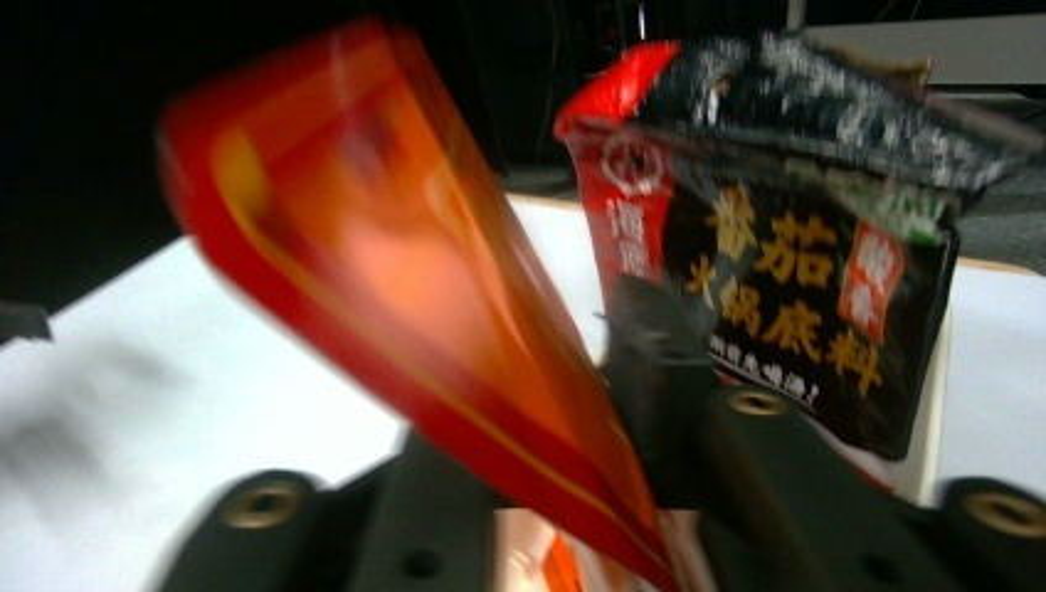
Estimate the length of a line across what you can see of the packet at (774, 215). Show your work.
Actual span ≈ 13.7 cm
Endpoints: (558, 121), (947, 291)
Apparent span = √((947 - 558)² + (291 - 121)²) = 425 px
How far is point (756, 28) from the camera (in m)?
1.853
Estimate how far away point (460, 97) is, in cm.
156.4
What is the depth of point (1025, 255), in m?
1.159
